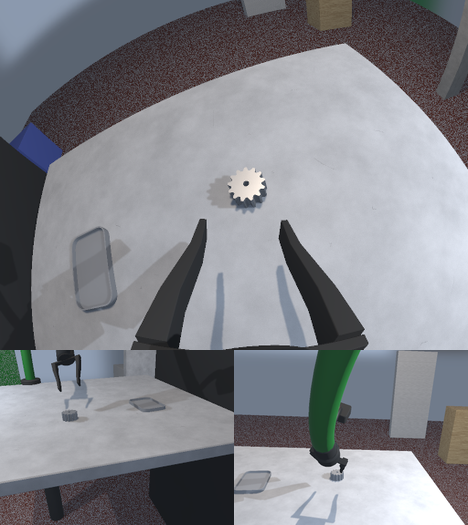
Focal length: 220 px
Operator: Now determine: point column 193, row 165 or point column 277, row 269, which is farther from the camera?
A) point column 277, row 269
B) point column 193, row 165
Robot: B)
Operator: What's the distance between the gear @ column 248, row 191 and the tray @ column 93, row 269?
A) 0.423 m
B) 0.246 m
Robot: B)
Operator: Distance, point column 411, row 92 to point column 293, row 173?
A) 1.866 m
B) 3.748 m
Robot: A)
Operator: does the camera sit more than 0.2 m from the tray @ column 93, row 269
A) Yes
B) No
Robot: A)
